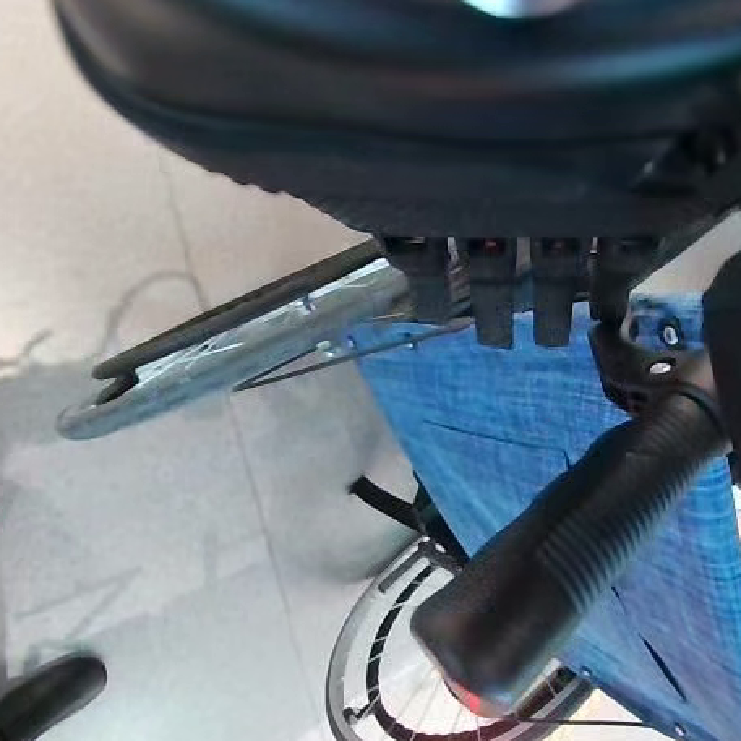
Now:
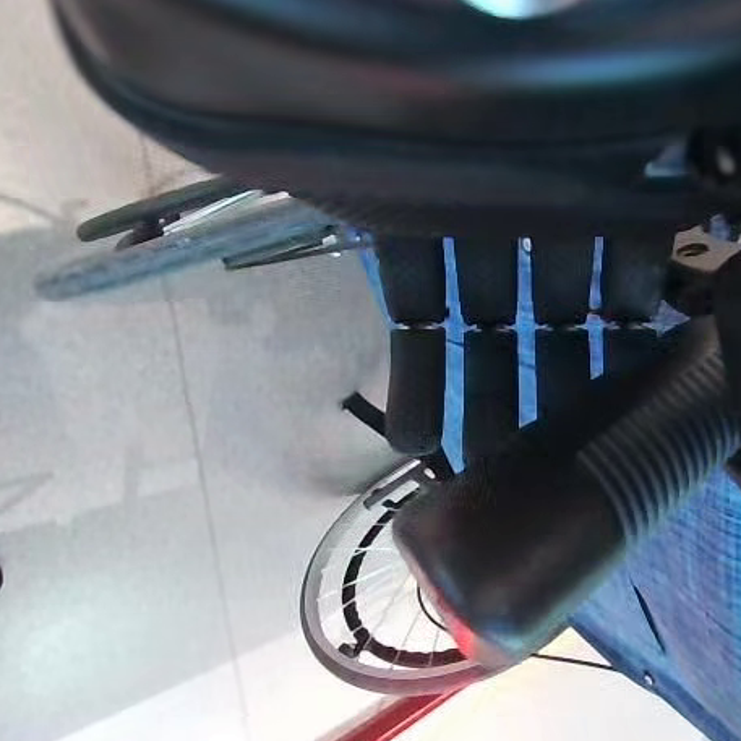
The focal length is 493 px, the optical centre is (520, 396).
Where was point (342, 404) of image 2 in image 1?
[350, 489]
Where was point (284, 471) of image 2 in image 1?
[299, 563]
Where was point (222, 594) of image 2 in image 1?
[248, 699]
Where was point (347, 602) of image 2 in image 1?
[372, 688]
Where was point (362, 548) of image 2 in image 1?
[382, 634]
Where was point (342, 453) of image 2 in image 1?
[354, 536]
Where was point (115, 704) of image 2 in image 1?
out of view
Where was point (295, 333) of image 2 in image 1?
[298, 426]
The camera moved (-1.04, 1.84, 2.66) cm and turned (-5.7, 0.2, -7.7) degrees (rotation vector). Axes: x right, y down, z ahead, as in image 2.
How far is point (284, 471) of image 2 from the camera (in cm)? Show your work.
Match in image 1: (299, 563)
Lens distortion: small
Corrected for the turn = (299, 563) rotated by (5.7, -0.2, 7.7) degrees = (286, 480)
Parallax in y = 480 − 471 = 9 px, too small to triangulate
Estimated depth ≈ 77.0 cm
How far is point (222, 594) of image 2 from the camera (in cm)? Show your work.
Match in image 1: (248, 699)
Lens distortion: small
Corrected for the turn = (248, 699) rotated by (5.7, -0.2, 7.7) degrees = (226, 599)
Parallax in y = 599 − 594 = 5 px, too small to triangulate
Estimated depth ≈ 74.7 cm
